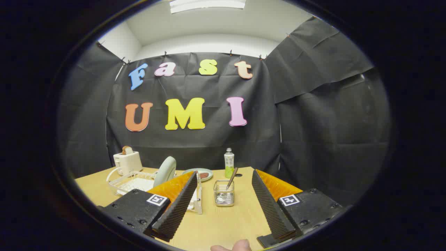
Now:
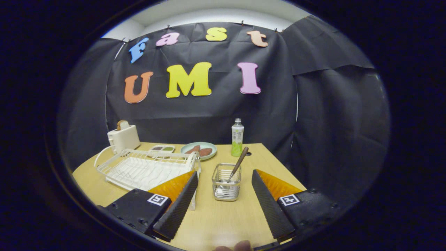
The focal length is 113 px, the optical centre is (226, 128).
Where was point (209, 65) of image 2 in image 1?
[202, 100]
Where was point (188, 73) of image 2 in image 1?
[184, 108]
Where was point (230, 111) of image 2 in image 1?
[221, 142]
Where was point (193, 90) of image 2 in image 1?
[189, 124]
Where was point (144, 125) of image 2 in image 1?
[145, 153]
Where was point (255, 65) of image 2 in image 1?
[241, 99]
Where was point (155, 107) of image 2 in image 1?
[155, 137]
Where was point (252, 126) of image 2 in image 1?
[241, 153]
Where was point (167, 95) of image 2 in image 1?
[166, 127]
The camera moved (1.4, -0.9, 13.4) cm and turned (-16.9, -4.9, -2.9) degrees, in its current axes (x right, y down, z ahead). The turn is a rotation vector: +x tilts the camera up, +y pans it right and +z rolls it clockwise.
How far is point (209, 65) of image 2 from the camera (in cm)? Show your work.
Match in image 1: (202, 100)
Lens distortion: too large to triangulate
Depth ≈ 72.0 cm
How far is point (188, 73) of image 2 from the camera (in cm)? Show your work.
Match in image 1: (184, 108)
Lens distortion: too large to triangulate
Depth ≈ 71.2 cm
